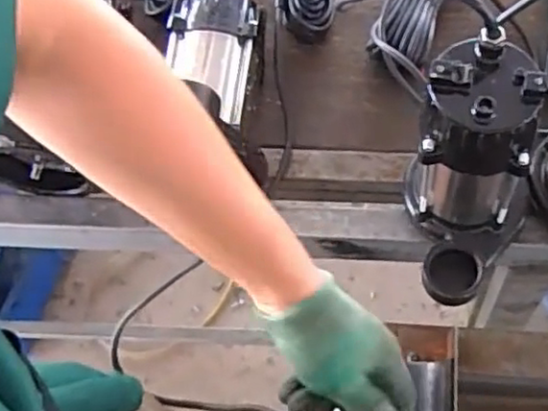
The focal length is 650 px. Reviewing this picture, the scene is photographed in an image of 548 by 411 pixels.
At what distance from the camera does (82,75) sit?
380mm

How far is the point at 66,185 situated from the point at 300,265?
1.100 feet

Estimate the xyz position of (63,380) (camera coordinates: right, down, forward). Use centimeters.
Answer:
(-13.9, 11.9, 48.6)

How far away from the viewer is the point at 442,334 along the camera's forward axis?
580 mm

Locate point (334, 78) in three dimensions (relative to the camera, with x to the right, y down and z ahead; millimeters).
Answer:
(71, -143, 719)

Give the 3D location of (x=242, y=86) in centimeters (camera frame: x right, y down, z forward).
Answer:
(-2.7, -11.6, 63.7)

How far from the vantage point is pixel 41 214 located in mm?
698

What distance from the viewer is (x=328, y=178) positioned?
662 mm

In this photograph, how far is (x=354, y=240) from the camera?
2.084 ft

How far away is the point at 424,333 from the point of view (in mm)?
583

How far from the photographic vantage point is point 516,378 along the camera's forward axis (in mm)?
562

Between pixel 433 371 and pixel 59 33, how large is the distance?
389 mm

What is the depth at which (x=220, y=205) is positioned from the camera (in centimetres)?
42.6

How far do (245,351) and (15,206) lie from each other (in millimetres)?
784

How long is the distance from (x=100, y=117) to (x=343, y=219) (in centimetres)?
30.5

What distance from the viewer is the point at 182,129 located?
407 millimetres
